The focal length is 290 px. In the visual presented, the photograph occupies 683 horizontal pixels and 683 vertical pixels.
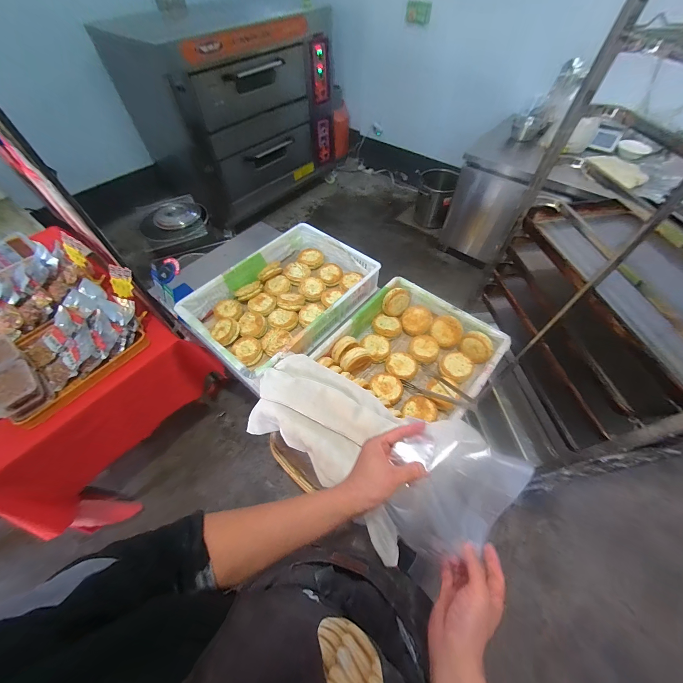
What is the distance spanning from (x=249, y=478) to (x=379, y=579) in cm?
120.0

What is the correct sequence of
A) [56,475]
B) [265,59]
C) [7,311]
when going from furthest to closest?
[265,59], [7,311], [56,475]

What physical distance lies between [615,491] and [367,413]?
52.43 inches

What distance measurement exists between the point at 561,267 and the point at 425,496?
64.2cm

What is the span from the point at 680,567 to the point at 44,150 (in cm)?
427.1

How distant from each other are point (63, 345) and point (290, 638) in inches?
52.33

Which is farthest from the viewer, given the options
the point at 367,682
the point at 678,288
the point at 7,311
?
the point at 7,311

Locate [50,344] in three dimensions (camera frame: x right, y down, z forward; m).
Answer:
(-1.106, 0.010, 1.092)

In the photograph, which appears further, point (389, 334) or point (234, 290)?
point (234, 290)

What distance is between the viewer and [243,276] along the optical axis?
1.08 metres

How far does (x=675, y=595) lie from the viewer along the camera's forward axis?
1.48 m

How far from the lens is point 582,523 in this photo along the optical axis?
1302mm

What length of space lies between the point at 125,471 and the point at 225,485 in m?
0.56

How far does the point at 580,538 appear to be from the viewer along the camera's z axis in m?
1.30

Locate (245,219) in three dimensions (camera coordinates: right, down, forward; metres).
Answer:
(-0.837, -1.065, 2.511)

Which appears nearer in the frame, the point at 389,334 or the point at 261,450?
the point at 389,334

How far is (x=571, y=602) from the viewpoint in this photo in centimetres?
126.7

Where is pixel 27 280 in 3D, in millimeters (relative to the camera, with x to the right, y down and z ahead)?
(-1301, -254, 1188)

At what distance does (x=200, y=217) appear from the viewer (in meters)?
2.04

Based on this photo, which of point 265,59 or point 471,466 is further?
point 265,59

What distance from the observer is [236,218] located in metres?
2.44

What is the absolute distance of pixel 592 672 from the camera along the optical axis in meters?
1.18

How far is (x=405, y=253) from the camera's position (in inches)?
83.46
